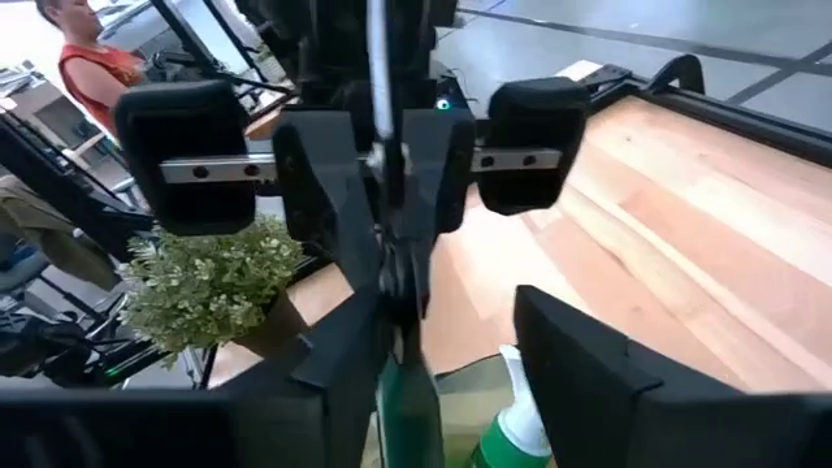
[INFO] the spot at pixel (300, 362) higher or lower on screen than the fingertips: lower
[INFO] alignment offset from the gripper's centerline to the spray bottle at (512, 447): right 0.033 meters; down 0.101 meters
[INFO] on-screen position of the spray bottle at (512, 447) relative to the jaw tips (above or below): below
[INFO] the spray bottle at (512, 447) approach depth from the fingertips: 0.046 meters
